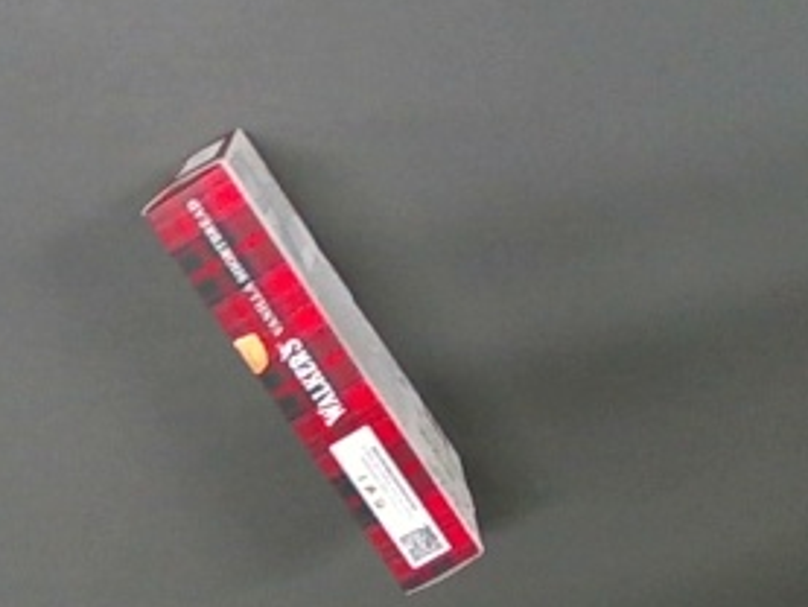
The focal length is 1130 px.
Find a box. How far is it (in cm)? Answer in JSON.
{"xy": [226, 220], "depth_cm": 46.7}
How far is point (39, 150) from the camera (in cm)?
56.2
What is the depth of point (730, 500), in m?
0.609
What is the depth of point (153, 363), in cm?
59.3
